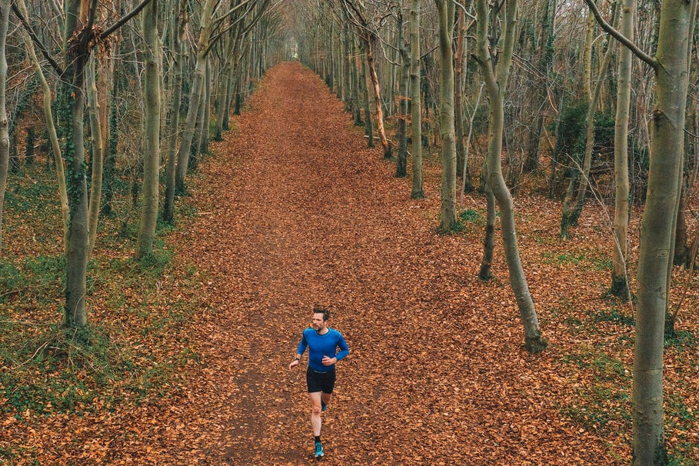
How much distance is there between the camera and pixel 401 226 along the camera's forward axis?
1691 cm

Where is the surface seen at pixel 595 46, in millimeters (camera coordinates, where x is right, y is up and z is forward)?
(10722, 8156, 26024)

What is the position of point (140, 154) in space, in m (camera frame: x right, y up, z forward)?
(-5.67, 2.11, 15.56)

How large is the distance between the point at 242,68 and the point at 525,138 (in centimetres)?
2242

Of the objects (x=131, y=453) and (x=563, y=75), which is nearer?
(x=131, y=453)

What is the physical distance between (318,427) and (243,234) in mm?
9739

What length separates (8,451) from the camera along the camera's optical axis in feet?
20.5

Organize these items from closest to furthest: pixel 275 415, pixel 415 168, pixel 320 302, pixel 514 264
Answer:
pixel 275 415, pixel 514 264, pixel 320 302, pixel 415 168

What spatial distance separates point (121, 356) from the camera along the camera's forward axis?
28.7ft

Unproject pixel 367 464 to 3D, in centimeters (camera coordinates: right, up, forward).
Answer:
(22, -280, 718)

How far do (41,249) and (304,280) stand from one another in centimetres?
570

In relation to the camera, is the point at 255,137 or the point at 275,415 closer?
the point at 275,415

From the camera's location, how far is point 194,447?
7256mm

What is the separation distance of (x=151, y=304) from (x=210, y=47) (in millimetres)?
8622

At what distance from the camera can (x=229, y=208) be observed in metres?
18.5

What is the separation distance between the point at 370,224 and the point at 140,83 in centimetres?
756

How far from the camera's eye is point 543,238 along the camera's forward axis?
1597 centimetres

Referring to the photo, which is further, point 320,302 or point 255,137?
point 255,137

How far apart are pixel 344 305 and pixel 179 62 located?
28.8ft

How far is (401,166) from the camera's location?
22.4 metres

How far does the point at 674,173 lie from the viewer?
5.63 m

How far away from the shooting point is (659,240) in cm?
578

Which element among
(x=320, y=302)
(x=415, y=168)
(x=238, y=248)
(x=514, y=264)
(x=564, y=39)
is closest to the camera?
(x=514, y=264)
